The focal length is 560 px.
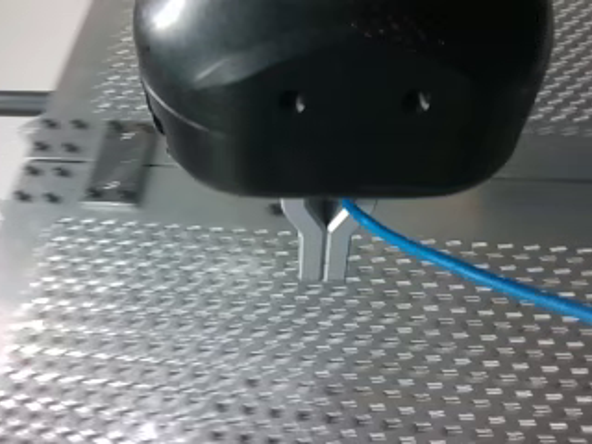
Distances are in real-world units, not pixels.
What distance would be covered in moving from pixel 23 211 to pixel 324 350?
307 millimetres

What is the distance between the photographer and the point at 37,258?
1.595ft

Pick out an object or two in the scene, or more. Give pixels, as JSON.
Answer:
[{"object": "blue cable", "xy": [485, 278]}]

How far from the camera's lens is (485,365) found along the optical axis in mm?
407

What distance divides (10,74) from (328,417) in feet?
1.725

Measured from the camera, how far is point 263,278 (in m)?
0.459

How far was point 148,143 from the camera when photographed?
1.790 ft

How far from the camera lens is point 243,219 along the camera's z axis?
492 millimetres

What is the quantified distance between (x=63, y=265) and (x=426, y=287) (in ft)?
1.002

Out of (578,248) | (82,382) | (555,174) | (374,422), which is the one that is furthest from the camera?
(555,174)

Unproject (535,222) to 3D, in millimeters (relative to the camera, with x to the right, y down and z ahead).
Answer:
(196, 1, 468)

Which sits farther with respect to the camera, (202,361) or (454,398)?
(202,361)

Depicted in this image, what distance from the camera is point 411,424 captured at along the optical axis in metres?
0.388

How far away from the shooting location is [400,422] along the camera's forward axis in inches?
15.35

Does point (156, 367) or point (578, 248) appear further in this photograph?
point (578, 248)

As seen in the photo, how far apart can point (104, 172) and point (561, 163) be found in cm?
41.1

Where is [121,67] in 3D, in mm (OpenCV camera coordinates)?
(-189, -166, 609)

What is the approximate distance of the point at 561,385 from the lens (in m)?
0.396
